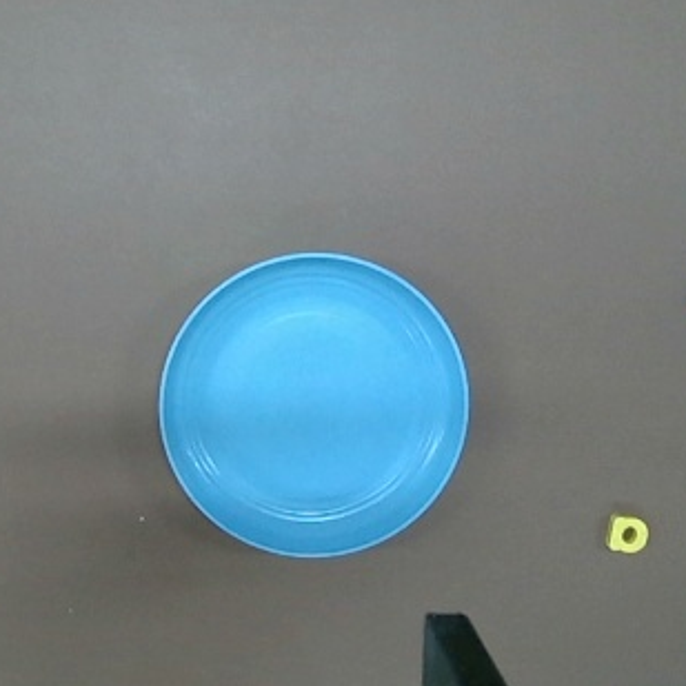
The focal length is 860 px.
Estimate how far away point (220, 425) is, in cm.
56.3
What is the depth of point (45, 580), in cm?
58.2
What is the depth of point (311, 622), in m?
0.586
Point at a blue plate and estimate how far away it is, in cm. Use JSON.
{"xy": [316, 374], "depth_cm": 56.4}
